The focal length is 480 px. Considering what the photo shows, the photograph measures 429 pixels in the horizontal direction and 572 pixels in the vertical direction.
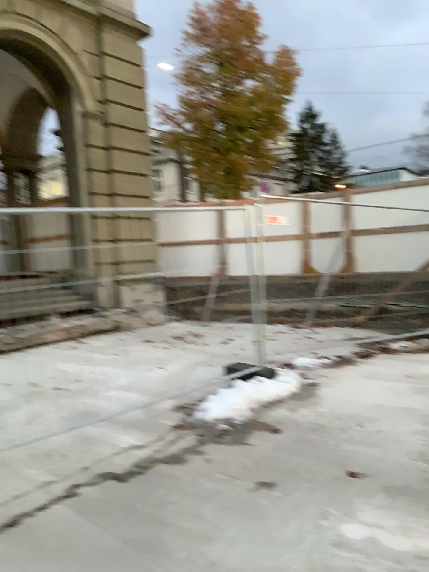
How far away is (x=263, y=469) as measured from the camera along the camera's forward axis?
3219 millimetres

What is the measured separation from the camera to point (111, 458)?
355 centimetres

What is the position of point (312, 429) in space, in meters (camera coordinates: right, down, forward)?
(0.80, 1.20, 3.82)

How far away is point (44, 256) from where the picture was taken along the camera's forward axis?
384cm

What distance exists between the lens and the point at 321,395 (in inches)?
180

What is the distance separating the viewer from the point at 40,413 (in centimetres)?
454

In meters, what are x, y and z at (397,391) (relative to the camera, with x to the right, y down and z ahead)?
(1.76, 1.06, 4.53)

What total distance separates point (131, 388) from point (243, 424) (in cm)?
127

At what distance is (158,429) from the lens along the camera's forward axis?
4.09 meters

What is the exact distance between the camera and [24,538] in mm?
2641

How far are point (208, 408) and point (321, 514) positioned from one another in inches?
71.4

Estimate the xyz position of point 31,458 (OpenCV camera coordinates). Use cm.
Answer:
(-142, 139, 371)

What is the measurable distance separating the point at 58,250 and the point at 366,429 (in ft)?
9.40

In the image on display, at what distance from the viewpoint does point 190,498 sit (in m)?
2.92

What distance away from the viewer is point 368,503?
106 inches

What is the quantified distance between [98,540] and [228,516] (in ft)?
2.36
